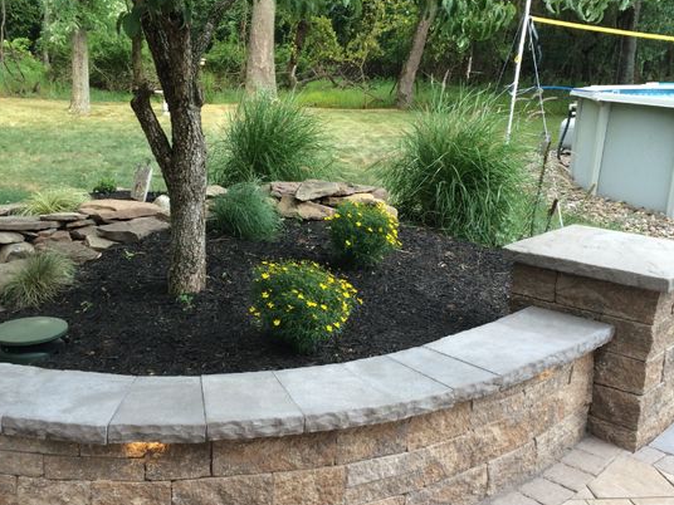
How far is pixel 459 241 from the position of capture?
15.2 feet

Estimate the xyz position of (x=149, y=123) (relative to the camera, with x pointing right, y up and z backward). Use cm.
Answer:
(-78, 53, -317)

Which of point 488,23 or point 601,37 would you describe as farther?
point 601,37

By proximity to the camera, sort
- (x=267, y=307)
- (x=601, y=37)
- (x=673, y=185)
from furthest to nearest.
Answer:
(x=601, y=37) > (x=673, y=185) > (x=267, y=307)

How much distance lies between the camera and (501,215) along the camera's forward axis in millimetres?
4925

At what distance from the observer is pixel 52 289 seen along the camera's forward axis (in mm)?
3434

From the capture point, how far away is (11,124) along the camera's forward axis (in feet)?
35.6

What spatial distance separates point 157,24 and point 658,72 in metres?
20.0

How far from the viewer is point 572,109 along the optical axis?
37.2 ft

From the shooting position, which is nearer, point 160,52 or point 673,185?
point 160,52

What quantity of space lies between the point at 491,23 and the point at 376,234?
1.09 metres

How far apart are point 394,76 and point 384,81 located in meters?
0.63

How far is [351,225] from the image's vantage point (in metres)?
3.72

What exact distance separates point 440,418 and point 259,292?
0.90 metres

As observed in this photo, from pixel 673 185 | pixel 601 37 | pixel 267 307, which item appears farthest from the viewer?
pixel 601 37

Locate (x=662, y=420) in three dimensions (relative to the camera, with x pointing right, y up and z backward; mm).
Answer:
(1292, -668, -3024)

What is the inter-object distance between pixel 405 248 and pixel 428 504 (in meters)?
2.17

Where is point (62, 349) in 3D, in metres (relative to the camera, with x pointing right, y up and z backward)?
(-1.05, -0.37, -2.87)

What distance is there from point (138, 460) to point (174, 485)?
4.7 inches

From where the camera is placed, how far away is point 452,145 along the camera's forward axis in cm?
496

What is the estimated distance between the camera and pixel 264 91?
18.8 feet

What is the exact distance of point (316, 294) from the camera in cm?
276

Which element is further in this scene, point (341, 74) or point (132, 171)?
point (341, 74)
